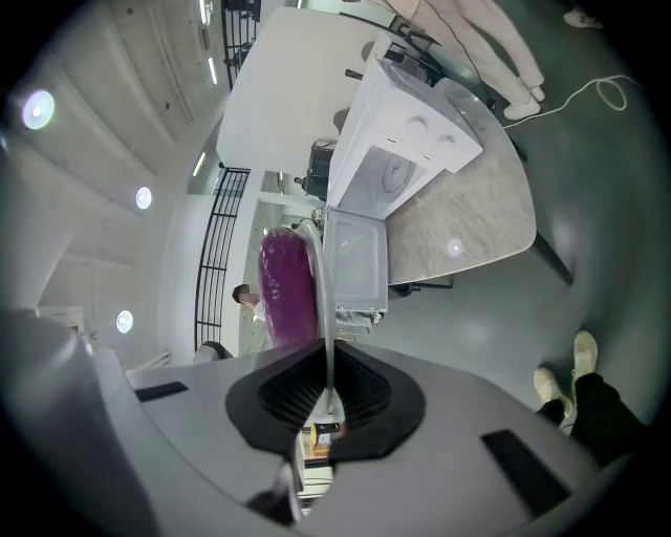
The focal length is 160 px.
Query: How far would I have to move to get from the surface at (278, 130) to the eggplant at (284, 290) in a straight line?
Result: Approx. 3.90 meters.
Query: How much is the distance from the surface at (206, 244) to the surface at (290, 300)?
Result: Approx. 4.78 meters.
Query: What's the z-distance of the surface at (206, 157) from the camera?
Result: Approx. 3.70 meters.
Query: Check which of the surface at (238, 205) and the eggplant at (284, 290) is farther from the camera.
Result: The surface at (238, 205).
Query: how far away is the surface at (278, 130) from the camera in this shot
Result: Approx. 2.59 meters.
Query: How far is the surface at (206, 157) to the surface at (478, 248)?
Result: Approx. 6.61 meters.
Query: Give the range difference of the surface at (206, 244) relative to the surface at (478, 248).
Result: Approx. 3.23 meters.
